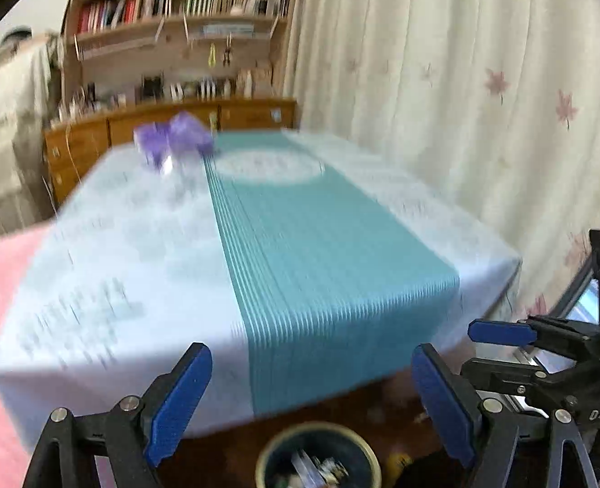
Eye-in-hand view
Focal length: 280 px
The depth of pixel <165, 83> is 1224 mm.
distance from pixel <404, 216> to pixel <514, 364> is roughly 279 mm
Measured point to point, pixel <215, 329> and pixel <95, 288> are 123 mm apart.
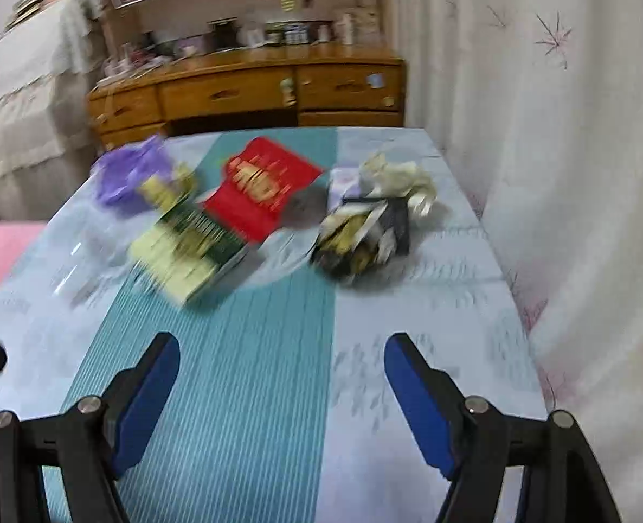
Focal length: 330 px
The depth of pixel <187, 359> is 254 mm.
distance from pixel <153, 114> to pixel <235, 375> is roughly 1106 mm
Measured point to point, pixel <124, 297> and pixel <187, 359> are 113 mm apart.
